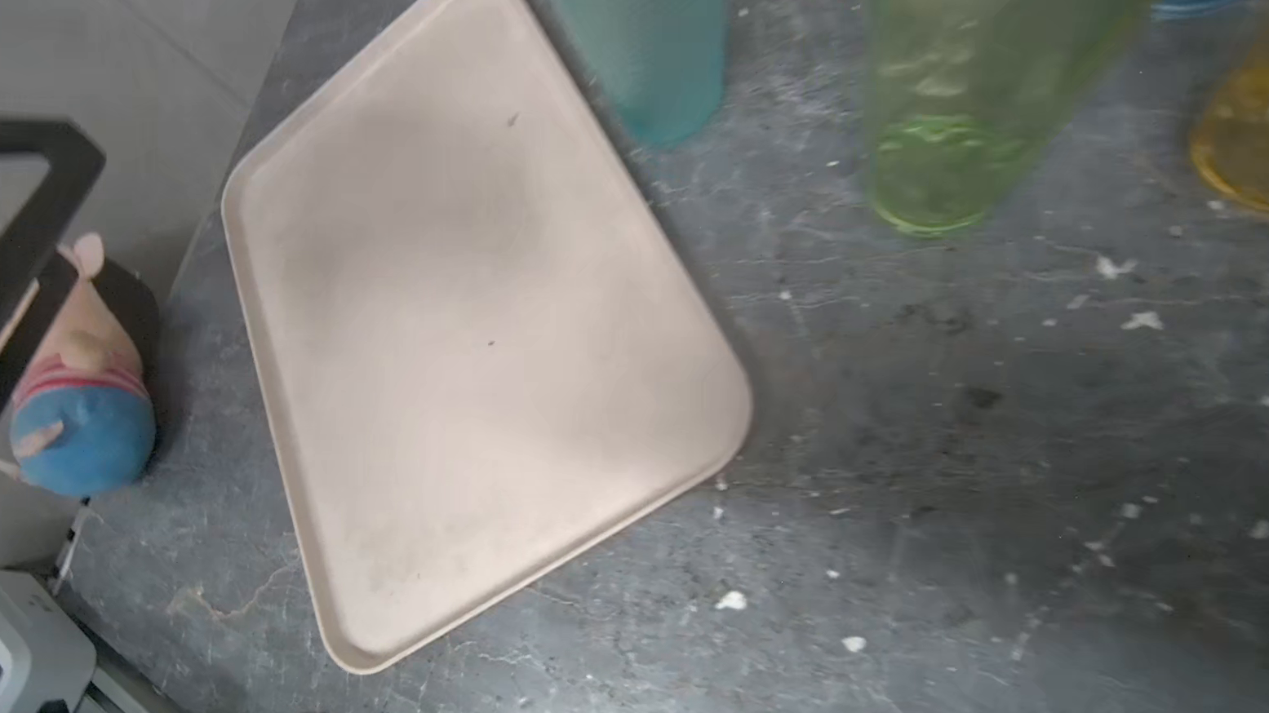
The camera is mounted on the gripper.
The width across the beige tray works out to 11.2 inches.
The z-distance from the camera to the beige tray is 12.6 inches.
